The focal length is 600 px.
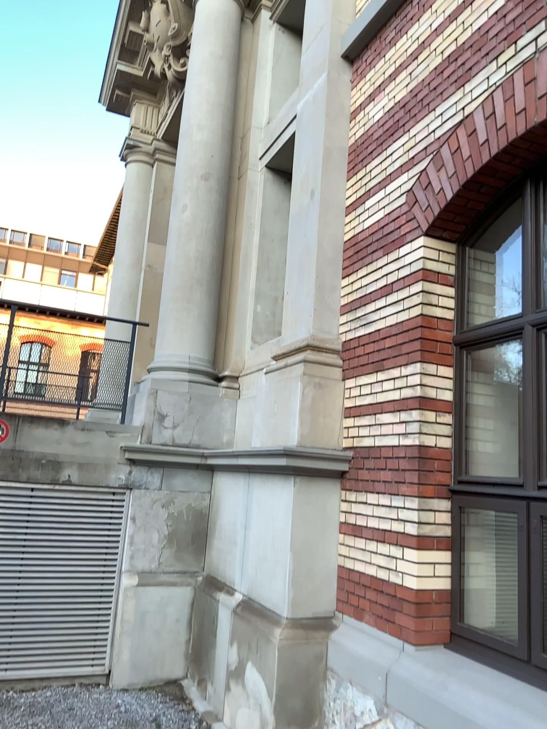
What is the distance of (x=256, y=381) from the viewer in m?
4.75

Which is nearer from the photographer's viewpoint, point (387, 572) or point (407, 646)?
point (407, 646)

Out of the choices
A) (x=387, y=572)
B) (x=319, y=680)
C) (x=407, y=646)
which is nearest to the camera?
(x=407, y=646)

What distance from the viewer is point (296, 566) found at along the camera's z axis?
398 centimetres

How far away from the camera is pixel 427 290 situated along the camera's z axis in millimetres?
3672

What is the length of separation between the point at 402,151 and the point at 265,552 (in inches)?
114

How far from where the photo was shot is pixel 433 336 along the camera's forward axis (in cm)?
360

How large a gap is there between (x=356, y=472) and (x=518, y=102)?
2326mm

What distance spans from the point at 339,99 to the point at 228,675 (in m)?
4.36

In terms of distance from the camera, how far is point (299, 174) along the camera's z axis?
5.00 metres

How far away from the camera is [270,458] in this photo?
4234 millimetres

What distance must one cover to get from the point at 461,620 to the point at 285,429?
63.4 inches

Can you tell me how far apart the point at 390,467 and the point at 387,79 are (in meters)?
2.72

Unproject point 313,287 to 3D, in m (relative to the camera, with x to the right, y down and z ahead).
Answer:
(0.31, -0.51, 4.50)

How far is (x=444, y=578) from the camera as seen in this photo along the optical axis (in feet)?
10.6

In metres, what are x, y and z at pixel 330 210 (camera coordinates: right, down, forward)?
(0.44, -1.10, 4.54)

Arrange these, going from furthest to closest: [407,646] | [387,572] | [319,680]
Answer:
[319,680] > [387,572] > [407,646]

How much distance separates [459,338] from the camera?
3588 millimetres

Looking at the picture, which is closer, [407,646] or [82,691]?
[407,646]

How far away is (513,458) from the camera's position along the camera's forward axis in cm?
374

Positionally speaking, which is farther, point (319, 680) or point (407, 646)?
point (319, 680)

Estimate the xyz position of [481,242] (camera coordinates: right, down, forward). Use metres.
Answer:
(1.33, -0.73, 3.85)

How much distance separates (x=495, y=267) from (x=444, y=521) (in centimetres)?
169
